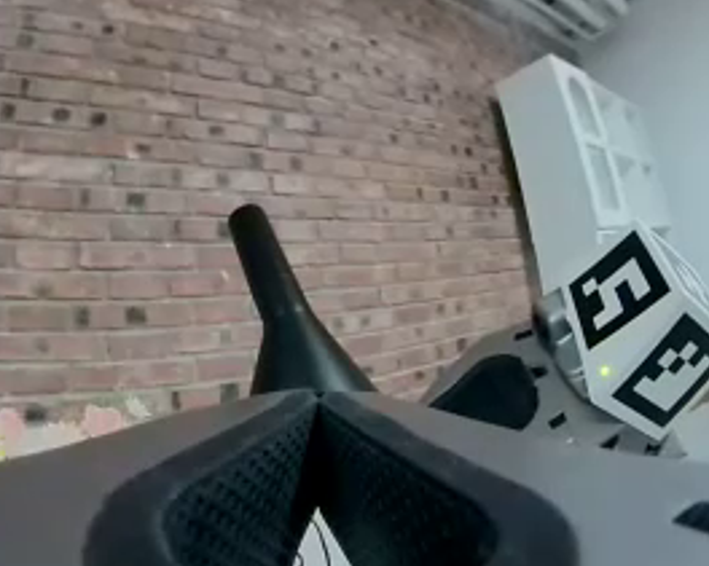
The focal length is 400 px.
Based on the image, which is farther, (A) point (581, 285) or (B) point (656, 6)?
(B) point (656, 6)

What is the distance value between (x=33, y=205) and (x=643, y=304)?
876 mm

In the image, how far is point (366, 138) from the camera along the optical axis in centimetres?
111.9

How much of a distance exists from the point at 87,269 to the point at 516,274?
53.33 inches

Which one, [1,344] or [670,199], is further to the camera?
[670,199]

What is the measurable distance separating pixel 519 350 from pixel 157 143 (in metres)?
0.803

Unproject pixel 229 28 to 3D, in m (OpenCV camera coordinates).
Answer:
(-0.323, -0.663, 0.888)

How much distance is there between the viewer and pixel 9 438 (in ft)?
0.965

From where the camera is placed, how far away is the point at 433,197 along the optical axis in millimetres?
1253

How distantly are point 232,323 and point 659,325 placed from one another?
0.780 meters

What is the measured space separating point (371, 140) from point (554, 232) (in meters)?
0.827

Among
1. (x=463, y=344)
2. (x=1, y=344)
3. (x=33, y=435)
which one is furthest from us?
(x=463, y=344)

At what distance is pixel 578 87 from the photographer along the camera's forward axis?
149.6 centimetres

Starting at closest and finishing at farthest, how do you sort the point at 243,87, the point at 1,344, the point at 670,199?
the point at 1,344
the point at 243,87
the point at 670,199

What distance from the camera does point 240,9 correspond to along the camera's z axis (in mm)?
909

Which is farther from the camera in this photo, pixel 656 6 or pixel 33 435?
pixel 656 6

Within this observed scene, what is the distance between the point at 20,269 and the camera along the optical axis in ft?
1.985

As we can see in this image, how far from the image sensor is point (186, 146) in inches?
31.76

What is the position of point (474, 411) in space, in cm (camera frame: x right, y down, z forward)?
(8.5, 9.3, 29.0)

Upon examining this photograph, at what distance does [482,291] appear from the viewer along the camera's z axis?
1339 millimetres

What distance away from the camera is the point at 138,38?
0.744 metres

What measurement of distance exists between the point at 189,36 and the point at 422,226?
0.846 m

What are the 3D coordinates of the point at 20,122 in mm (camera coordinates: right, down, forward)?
(-661, -291, 598)
